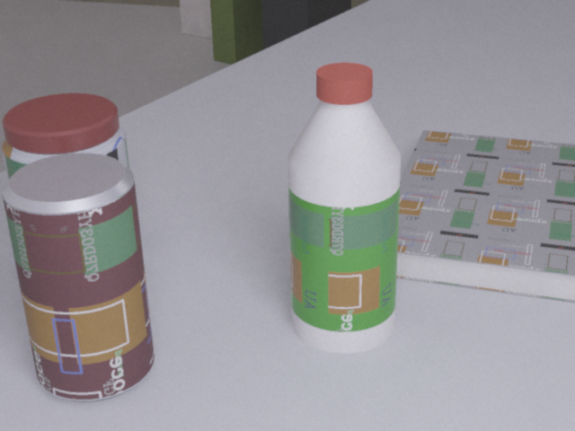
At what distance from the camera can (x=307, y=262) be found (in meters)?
0.513

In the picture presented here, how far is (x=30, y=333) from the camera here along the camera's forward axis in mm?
492

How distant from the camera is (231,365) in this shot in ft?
1.722

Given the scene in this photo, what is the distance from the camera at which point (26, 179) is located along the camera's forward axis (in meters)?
0.465

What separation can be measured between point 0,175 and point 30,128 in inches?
7.97

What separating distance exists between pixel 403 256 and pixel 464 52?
18.92 inches

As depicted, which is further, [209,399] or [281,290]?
[281,290]

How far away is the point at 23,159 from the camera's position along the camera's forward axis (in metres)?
0.576

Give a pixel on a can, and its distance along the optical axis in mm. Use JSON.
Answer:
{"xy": [81, 274], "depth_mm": 457}

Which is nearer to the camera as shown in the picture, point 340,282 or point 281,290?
point 340,282

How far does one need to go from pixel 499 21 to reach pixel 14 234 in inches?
31.69

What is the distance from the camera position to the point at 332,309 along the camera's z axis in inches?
20.41

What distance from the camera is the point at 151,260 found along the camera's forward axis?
2.068 ft

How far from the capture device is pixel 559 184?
2.208ft

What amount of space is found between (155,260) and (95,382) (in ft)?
0.504

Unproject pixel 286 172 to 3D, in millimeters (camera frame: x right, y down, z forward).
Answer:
(-1, -35, 750)

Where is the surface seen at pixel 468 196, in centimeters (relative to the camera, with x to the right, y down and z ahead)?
(13.0, -1.4, 66.0)

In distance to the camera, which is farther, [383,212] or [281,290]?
[281,290]
